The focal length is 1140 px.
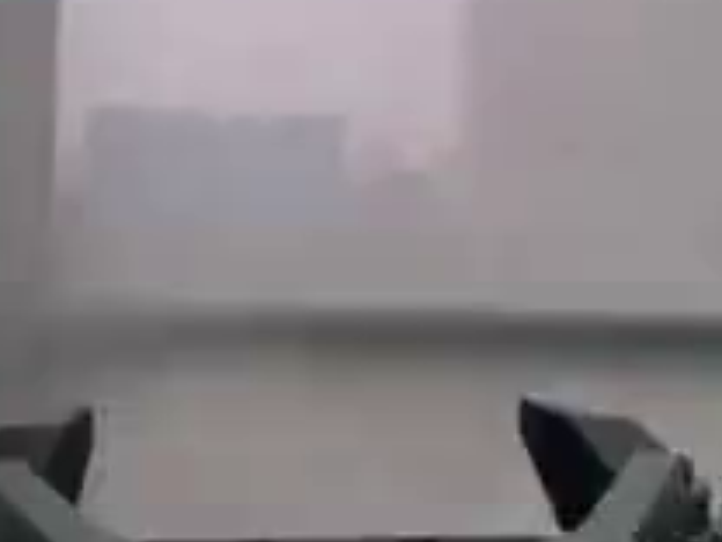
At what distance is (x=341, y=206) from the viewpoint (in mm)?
890

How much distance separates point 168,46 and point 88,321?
0.737 feet

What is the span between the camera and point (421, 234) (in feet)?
2.935

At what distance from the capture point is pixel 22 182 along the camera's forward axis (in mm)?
877

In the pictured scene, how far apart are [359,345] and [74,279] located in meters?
0.229

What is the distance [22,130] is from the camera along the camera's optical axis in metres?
0.874

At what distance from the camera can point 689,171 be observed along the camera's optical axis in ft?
2.968

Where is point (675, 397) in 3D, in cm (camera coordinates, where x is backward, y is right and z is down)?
(-91.4, 24.0, 9.5)

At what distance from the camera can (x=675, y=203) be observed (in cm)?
90.5

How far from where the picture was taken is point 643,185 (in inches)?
35.55

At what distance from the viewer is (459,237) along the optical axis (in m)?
0.897

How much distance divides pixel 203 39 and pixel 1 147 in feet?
0.597

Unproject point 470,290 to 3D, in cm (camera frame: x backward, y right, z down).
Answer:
(-89.9, 8.3, 1.3)

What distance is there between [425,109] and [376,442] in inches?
10.29

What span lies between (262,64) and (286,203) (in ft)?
0.363

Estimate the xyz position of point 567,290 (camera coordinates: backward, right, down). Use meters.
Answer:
(-0.904, 0.158, 0.012)

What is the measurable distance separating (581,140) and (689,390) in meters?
0.210

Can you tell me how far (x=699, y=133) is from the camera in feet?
2.963
